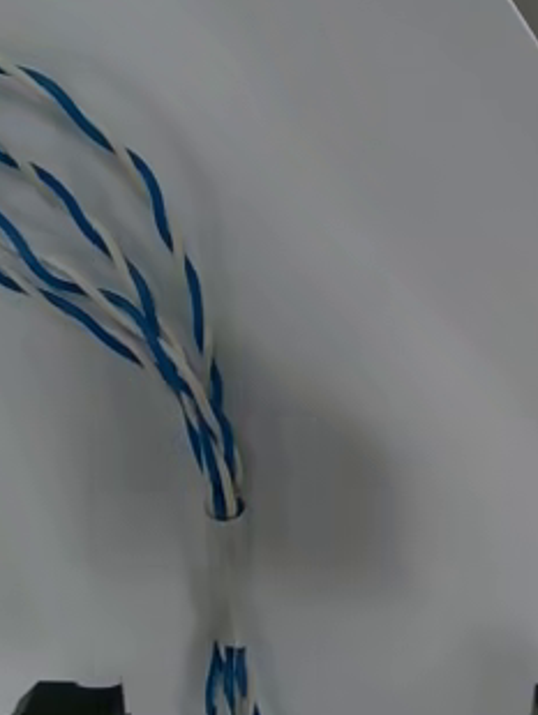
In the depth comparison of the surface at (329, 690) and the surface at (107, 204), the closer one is the surface at (107, 204).
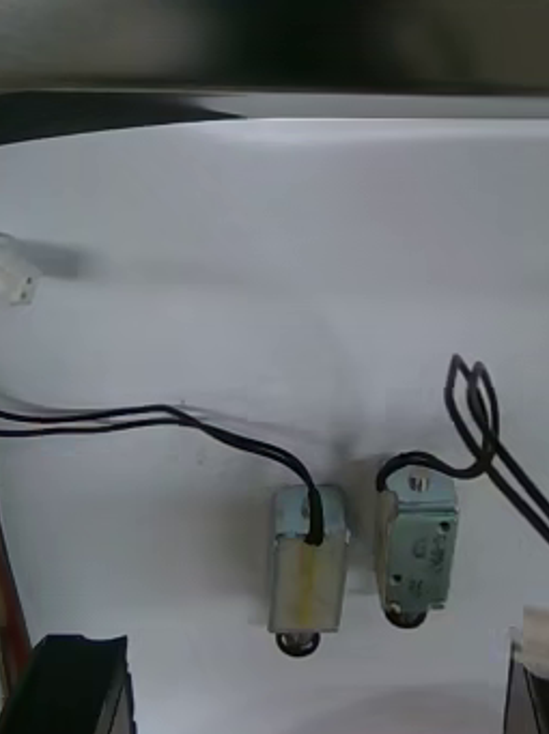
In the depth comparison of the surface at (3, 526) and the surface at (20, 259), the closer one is the surface at (20, 259).
